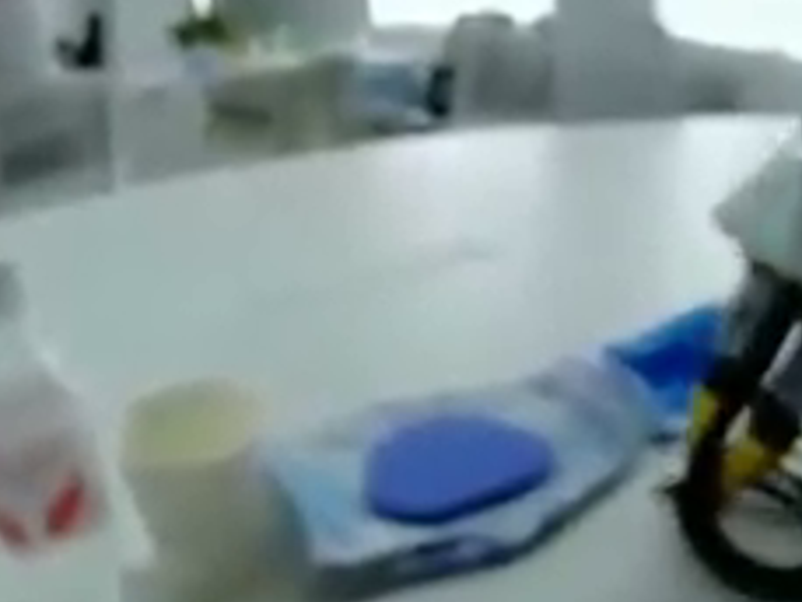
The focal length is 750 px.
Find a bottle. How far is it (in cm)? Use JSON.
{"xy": [19, 418], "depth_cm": 25.5}
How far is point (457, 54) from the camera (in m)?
2.612
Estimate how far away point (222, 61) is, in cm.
321.4
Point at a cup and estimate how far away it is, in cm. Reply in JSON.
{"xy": [197, 481], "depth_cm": 29.9}
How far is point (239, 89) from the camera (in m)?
3.447
